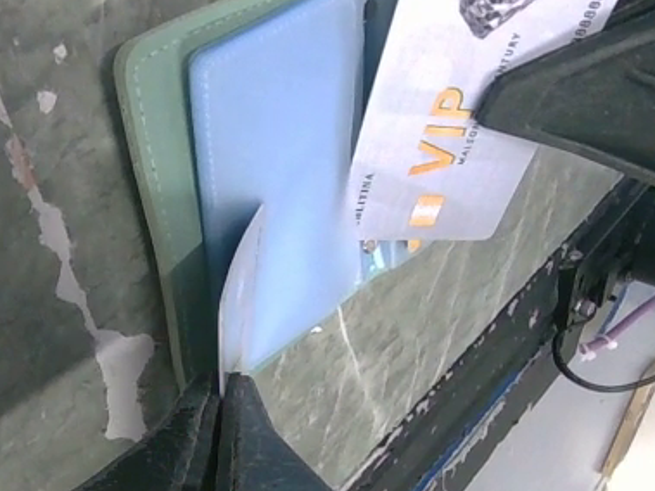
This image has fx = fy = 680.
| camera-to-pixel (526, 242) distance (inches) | 14 |
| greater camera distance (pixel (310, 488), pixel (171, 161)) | pixel (171, 161) |
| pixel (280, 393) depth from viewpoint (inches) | 8 |
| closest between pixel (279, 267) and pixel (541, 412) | pixel (279, 267) |
